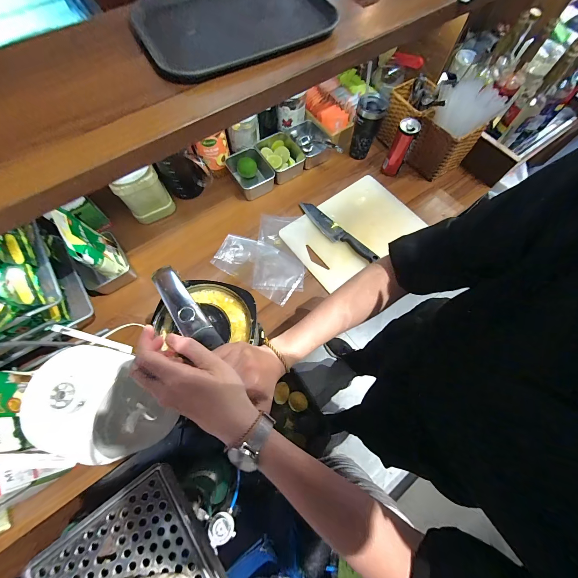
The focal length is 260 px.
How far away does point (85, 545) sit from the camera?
29.0cm

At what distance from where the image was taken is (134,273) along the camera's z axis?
0.665 meters

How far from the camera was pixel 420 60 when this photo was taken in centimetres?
75.2

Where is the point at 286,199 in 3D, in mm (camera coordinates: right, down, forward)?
(-7, -264, 760)

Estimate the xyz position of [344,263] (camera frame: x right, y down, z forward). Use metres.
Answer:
(0.145, -0.067, 0.679)

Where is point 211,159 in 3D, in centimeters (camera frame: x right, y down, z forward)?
(-21.7, -36.5, 72.6)

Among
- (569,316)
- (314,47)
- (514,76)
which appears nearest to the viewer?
(569,316)

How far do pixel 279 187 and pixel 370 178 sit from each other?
0.944 ft

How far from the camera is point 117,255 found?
2.101ft

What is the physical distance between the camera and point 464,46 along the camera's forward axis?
100.5 centimetres

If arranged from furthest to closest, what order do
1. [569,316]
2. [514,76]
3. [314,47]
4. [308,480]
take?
[514,76] → [314,47] → [569,316] → [308,480]

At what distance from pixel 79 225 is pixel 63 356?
0.287 metres

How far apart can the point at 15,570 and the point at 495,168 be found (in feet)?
4.903

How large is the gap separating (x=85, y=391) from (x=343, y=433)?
113.3 centimetres

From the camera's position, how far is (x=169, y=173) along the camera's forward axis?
66.2cm

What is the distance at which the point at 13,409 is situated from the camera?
1.569ft

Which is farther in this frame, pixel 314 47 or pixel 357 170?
pixel 357 170

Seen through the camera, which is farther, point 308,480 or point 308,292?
point 308,292

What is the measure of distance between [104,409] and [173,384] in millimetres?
323

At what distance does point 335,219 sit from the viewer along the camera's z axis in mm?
721

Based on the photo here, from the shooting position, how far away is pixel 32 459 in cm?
39.8

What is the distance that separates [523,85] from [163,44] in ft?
3.505

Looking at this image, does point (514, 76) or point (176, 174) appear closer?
point (176, 174)
